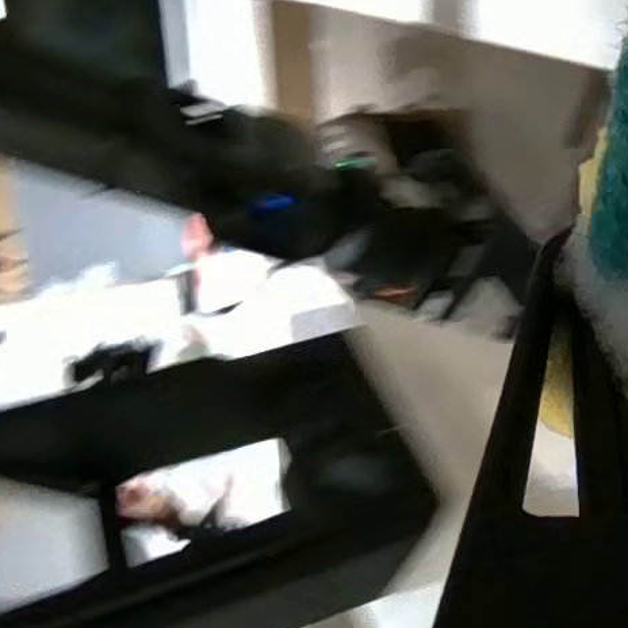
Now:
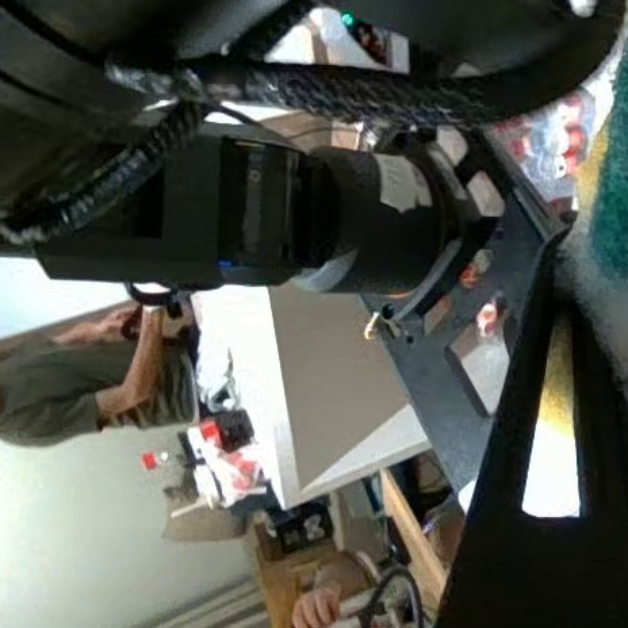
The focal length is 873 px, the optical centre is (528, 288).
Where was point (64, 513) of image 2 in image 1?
out of view
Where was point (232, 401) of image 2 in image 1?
hidden
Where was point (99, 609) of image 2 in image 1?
out of view
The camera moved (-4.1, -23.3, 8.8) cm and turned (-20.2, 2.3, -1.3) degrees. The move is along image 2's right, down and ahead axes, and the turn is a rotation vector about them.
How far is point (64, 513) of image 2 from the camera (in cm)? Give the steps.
Same point in image 1: out of view, so can't triangulate
Depth ~ 360.4 cm
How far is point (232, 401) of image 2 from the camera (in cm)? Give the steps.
Same point in image 1: hidden, so can't triangulate
Depth ~ 173.7 cm
